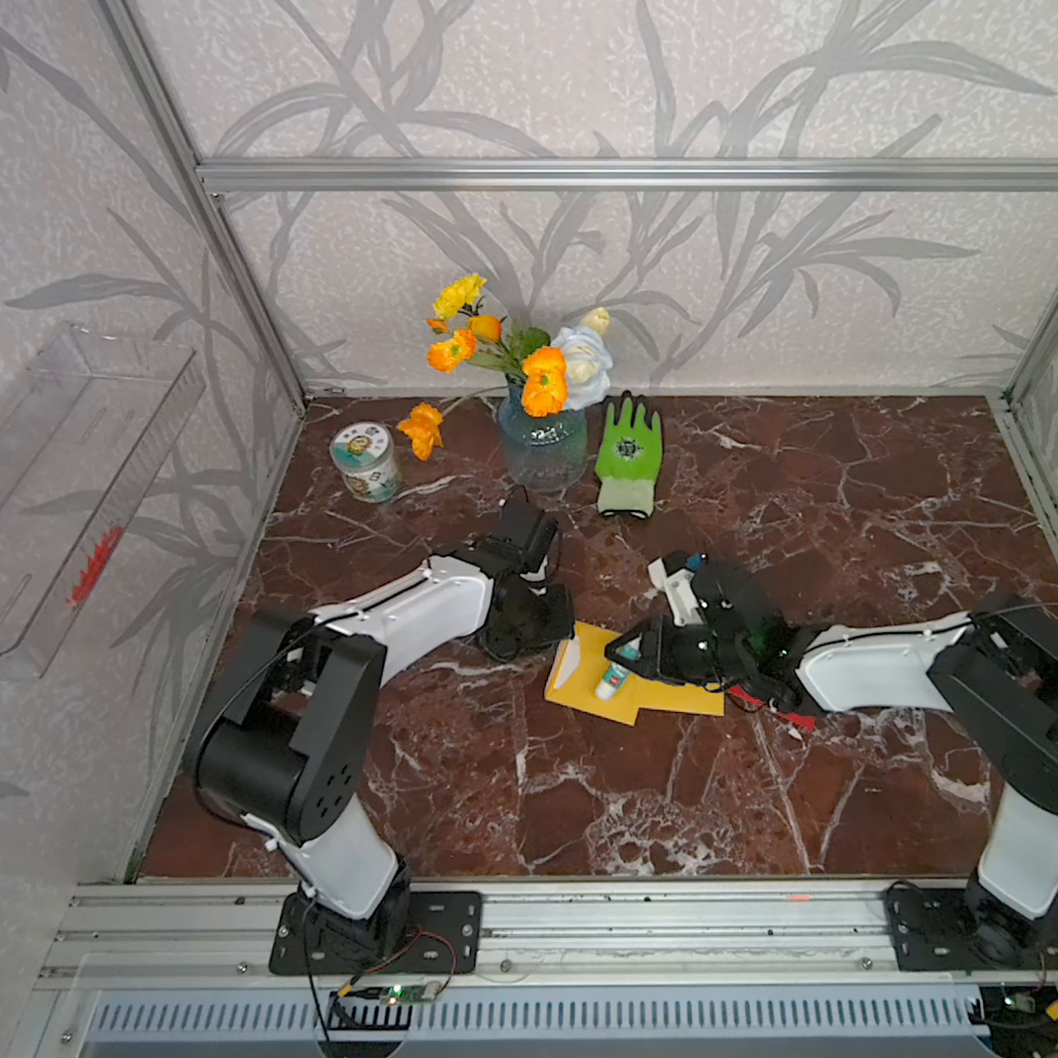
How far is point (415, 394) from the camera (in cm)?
124.7
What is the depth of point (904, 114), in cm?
92.8
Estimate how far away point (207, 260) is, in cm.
102.5
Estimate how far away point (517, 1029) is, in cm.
70.6
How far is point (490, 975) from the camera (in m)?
0.738
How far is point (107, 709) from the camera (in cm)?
83.3
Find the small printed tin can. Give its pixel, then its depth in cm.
(367, 462), 105.0 cm
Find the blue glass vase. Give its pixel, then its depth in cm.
(526, 437), 102.9 cm
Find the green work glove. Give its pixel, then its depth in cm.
(628, 462), 113.5 cm
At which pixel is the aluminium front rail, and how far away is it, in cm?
(99, 935), 76.6 cm
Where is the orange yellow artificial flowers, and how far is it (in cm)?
(570, 369), 79.7 cm
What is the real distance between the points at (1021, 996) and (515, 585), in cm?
65.3
